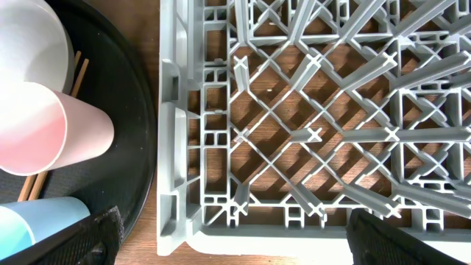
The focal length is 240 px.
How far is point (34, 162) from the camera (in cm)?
21.8
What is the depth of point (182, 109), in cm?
20.0
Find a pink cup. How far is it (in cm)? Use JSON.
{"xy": [57, 131], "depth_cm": 25.8}
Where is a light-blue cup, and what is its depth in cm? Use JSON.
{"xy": [33, 219], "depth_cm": 20.5}
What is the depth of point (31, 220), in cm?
20.3
